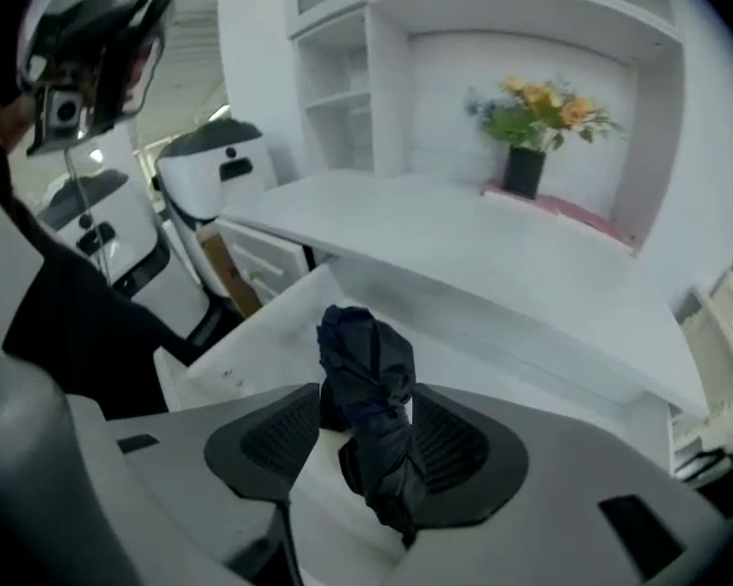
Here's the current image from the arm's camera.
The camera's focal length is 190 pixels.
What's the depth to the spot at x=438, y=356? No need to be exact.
approximately 26 centimeters
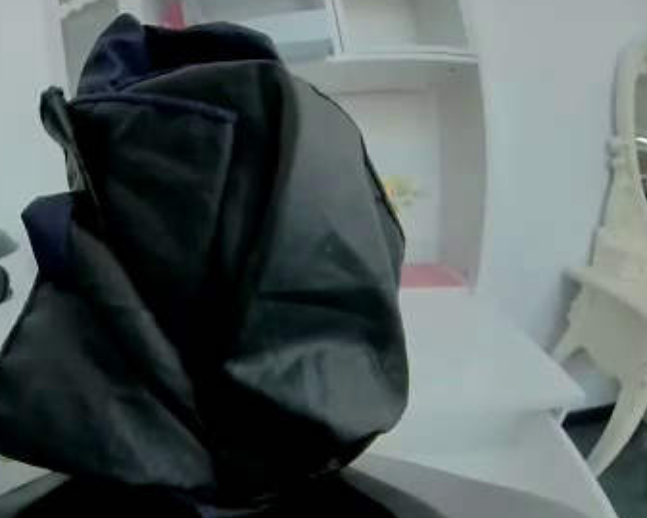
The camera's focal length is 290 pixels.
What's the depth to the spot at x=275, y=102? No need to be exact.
approximately 7 centimeters
